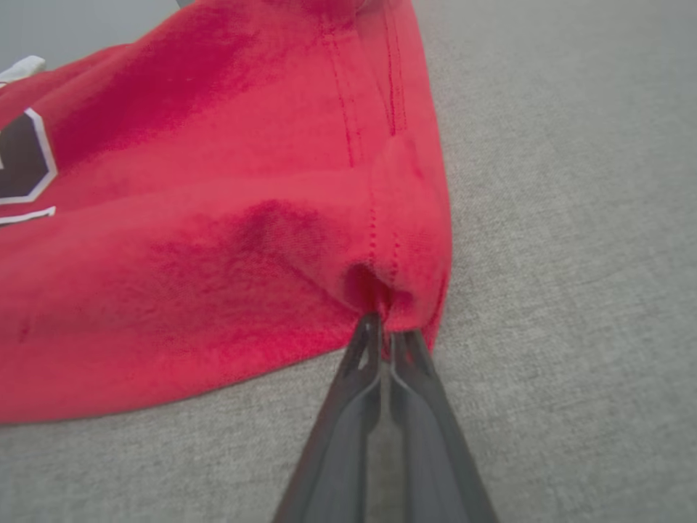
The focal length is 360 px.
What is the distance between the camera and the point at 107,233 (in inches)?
4.24

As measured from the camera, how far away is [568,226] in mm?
100

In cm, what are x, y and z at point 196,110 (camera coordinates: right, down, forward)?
(-6.6, -6.5, 16.7)

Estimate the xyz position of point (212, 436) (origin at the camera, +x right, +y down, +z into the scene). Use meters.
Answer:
(-0.035, 0.045, 0.091)

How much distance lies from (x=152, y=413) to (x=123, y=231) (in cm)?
5.2

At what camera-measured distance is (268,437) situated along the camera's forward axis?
0.285 feet

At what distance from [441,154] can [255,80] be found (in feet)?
0.31

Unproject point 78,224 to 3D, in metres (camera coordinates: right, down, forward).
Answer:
(-0.087, -0.012, 0.123)

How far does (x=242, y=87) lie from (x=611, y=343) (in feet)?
0.57

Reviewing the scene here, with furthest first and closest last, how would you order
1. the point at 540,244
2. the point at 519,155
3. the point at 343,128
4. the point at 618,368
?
the point at 343,128, the point at 519,155, the point at 540,244, the point at 618,368

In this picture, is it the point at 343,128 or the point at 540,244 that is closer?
the point at 540,244

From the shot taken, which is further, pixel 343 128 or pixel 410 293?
pixel 343 128

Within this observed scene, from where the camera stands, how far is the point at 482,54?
0.16 metres

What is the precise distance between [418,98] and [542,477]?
0.14 metres

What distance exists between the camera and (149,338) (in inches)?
4.20

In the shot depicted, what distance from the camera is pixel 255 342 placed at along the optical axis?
0.338ft

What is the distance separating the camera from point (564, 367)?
0.08 metres

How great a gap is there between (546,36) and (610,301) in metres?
0.14

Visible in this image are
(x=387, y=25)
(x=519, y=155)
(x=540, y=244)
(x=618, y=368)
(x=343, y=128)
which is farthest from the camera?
(x=387, y=25)

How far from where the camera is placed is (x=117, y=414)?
10.4 centimetres

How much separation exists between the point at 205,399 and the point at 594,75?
0.18m

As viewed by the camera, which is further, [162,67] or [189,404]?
[162,67]

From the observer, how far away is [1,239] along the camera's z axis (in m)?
0.13
